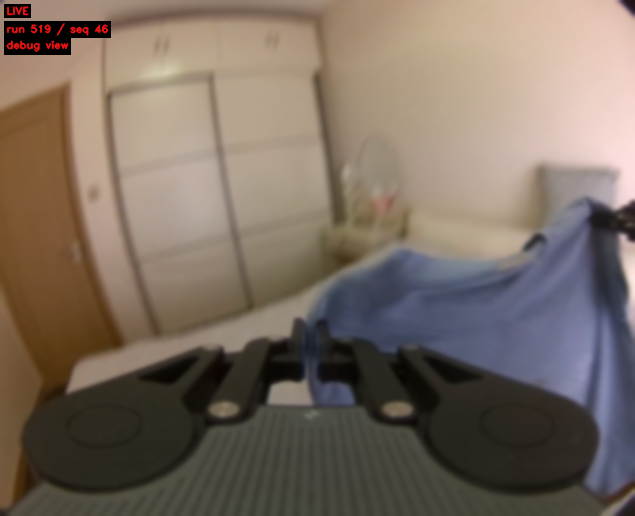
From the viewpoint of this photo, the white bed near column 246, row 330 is 1.14 metres away.
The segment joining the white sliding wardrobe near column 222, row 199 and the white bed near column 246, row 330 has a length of 1.34 metres.
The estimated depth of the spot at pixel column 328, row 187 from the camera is 2.51 metres.
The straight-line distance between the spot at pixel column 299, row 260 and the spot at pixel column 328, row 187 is 0.68 metres.
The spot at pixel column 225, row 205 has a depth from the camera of 2.19 metres.
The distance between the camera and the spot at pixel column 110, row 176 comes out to 1.78 metres.
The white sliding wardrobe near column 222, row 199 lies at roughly 2.17 metres from the camera.
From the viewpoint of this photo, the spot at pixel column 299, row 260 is 2.47 metres away.
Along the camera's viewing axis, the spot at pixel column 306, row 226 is 2.46 metres out.
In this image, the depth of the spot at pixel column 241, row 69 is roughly 2.07 metres.
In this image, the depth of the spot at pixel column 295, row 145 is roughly 2.34 metres.
